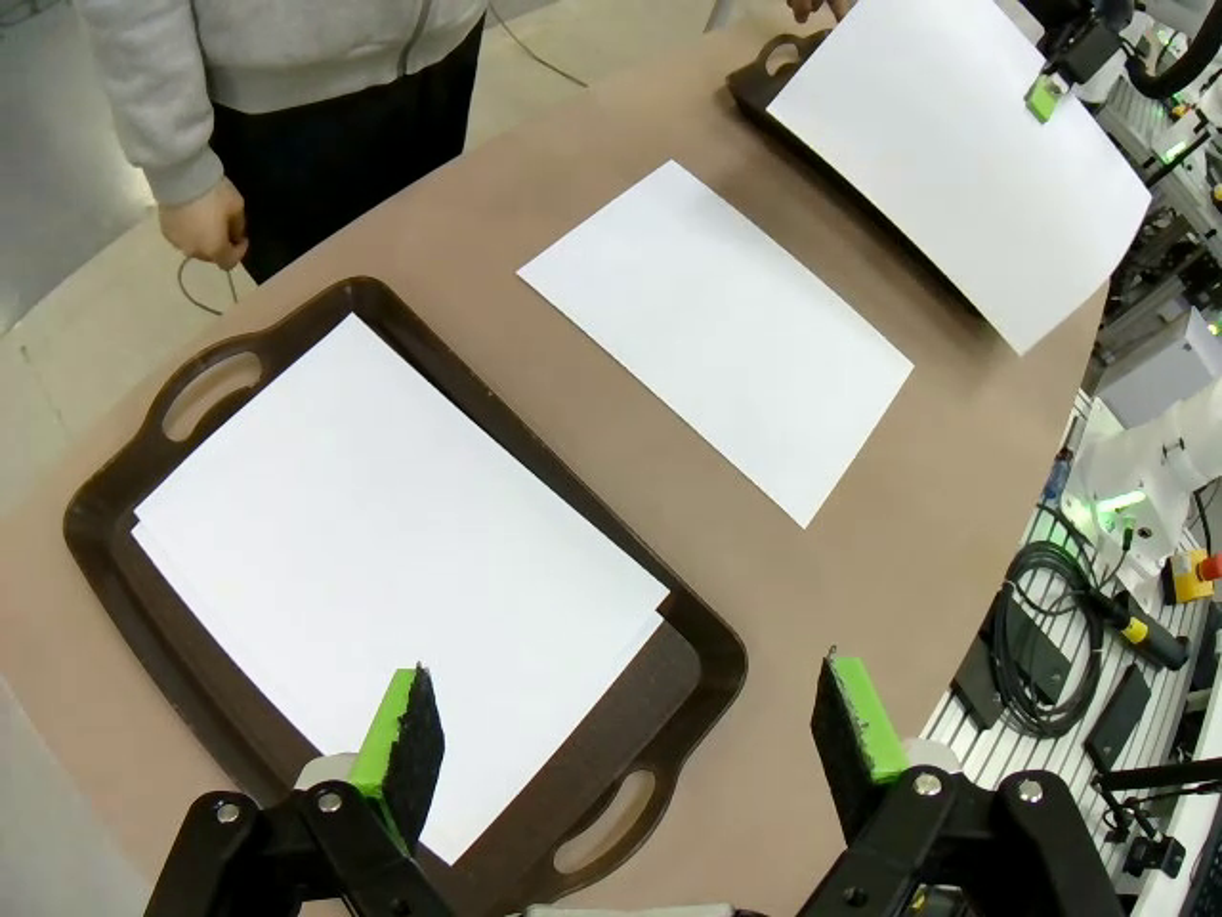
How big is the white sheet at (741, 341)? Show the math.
Physical size ≈ 29.5 cm
Edges: (598, 213), (860, 447)
Size in the image = sqrt((860 - 598)^2 + (447 - 213)^2) = 351 px
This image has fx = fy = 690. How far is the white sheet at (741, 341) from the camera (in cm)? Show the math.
Depth = focal length * physical size / size in the image = 690 * 29.5 / 351 = 58.0 cm
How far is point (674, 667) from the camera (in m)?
0.438
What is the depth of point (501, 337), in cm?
49.9
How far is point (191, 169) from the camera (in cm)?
46.7
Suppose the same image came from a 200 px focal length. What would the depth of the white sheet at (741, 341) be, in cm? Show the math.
Depth = focal length * physical size / size in the image = 200 * 29.5 / 351 = 16.8 cm
